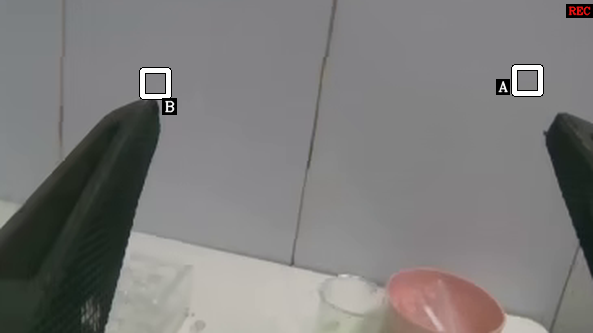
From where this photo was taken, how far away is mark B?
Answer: 30.5 in.
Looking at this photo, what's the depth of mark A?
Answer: 26.9 in.
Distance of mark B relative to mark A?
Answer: 20.5 in.
